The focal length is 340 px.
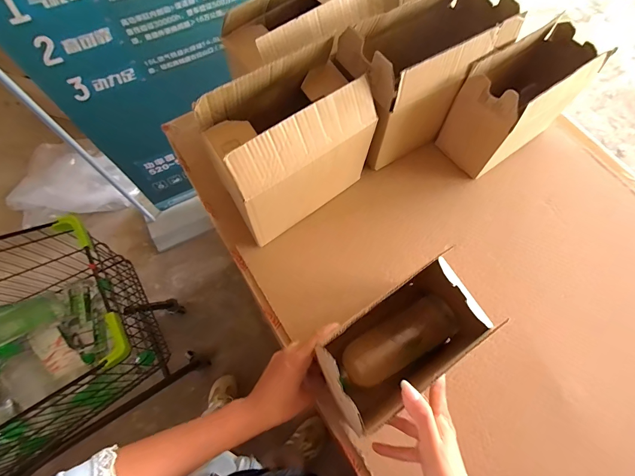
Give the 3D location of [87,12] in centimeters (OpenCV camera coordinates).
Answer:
(-47.4, -46.4, 69.5)

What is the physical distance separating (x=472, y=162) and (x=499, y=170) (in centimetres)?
6.9

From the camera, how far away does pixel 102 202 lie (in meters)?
1.365

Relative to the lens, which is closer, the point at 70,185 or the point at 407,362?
the point at 407,362

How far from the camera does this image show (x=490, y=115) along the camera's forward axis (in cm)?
50.9

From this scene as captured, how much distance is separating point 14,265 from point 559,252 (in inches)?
41.92

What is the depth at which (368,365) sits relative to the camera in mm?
464

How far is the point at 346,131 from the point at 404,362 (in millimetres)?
327

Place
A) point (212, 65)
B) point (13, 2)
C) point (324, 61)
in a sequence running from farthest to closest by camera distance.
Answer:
1. point (212, 65)
2. point (13, 2)
3. point (324, 61)

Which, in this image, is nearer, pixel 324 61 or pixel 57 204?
pixel 324 61

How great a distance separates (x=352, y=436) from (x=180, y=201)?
3.835 feet

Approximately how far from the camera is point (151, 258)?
1.350m

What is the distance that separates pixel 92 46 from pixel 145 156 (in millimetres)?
365

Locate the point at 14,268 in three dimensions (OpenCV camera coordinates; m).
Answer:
(-0.649, 0.066, 0.725)

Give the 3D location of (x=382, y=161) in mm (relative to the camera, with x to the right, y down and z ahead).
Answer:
(119, -139, 616)

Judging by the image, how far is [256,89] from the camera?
0.457m

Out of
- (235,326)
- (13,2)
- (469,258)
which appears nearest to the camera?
(469,258)

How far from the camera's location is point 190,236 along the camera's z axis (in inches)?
53.63

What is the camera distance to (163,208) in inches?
53.08

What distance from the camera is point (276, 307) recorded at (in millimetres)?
531

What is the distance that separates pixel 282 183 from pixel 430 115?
11.31 inches

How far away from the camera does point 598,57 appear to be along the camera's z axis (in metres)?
0.494

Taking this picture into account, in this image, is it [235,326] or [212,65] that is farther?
[235,326]
